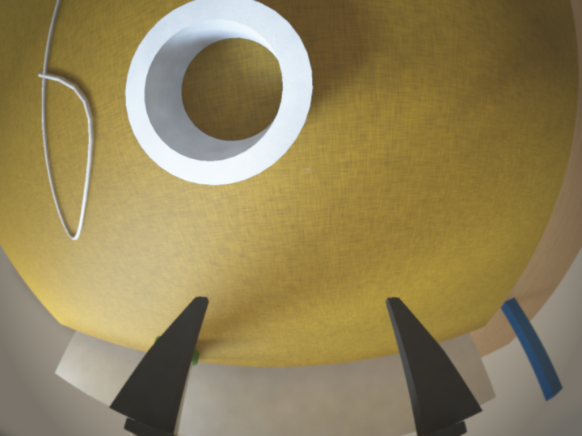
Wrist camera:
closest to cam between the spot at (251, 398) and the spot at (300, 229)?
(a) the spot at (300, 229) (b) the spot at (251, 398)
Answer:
a
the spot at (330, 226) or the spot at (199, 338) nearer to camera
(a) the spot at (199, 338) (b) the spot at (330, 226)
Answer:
b
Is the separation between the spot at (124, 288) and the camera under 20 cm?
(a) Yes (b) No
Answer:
b
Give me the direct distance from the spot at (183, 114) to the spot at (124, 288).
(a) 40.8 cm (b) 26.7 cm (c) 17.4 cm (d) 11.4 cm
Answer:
b
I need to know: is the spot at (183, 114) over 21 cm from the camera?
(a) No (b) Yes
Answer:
a
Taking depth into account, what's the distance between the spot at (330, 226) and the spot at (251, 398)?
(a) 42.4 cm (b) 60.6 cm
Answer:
a
